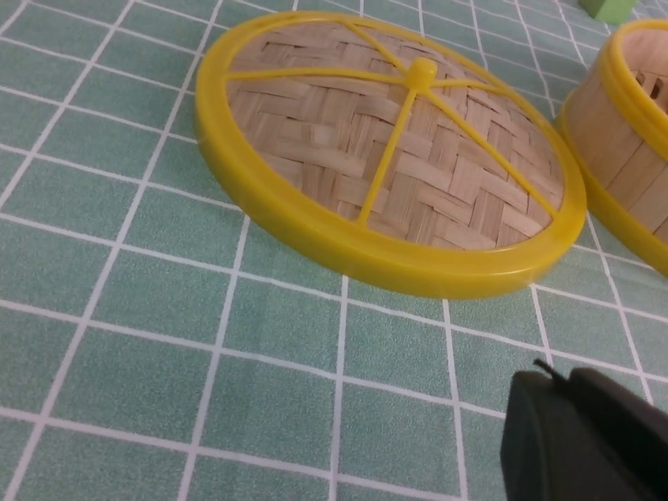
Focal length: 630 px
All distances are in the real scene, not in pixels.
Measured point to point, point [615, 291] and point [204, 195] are 21.6cm apart.
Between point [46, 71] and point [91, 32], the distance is 4.8cm.
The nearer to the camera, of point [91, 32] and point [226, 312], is point [226, 312].
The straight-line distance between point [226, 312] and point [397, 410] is 7.5cm.
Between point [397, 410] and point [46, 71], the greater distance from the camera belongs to point [46, 71].
